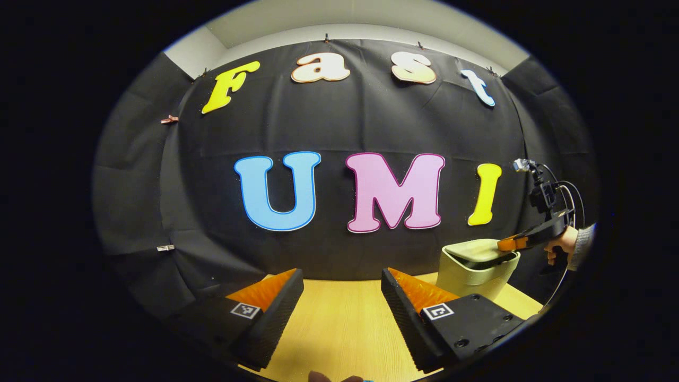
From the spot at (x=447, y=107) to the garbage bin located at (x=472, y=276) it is 68 centimeters.
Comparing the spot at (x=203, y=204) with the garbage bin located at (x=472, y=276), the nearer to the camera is the garbage bin located at (x=472, y=276).
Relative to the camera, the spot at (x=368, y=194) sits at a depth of 55 centimeters.
